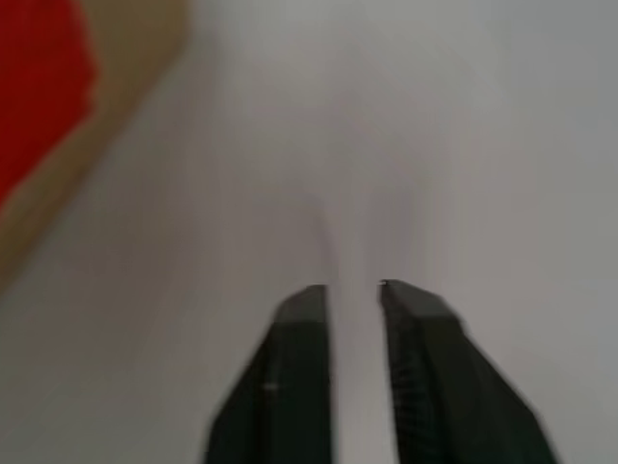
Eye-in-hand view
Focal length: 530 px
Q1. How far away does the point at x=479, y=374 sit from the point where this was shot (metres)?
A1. 0.068 m

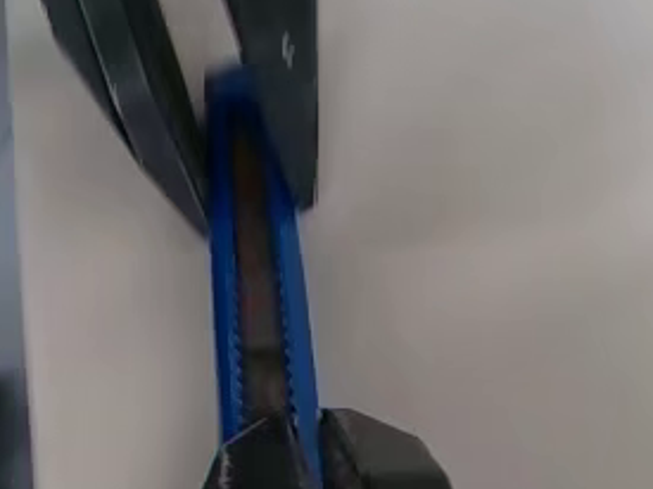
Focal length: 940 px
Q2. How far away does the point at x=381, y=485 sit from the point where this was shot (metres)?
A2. 0.073 m

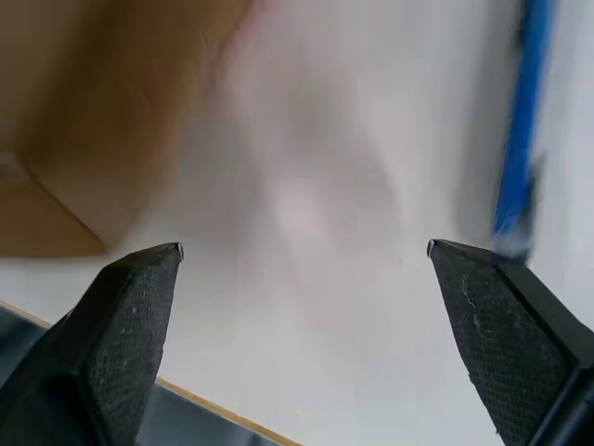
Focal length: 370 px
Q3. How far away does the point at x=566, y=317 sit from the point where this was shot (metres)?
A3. 0.064 m

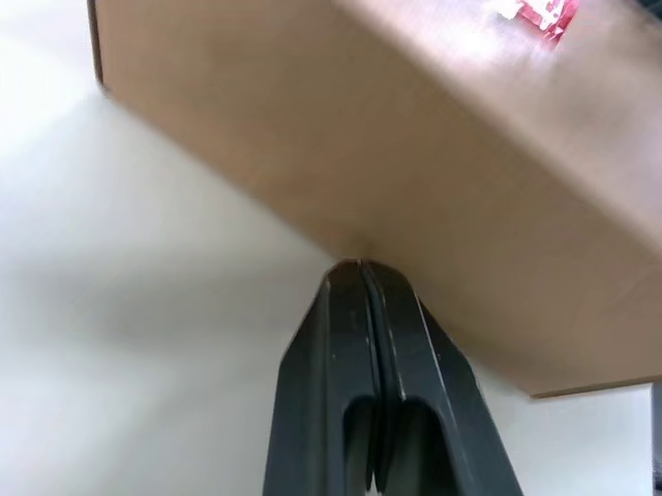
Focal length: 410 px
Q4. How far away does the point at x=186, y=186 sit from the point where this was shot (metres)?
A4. 0.099 m

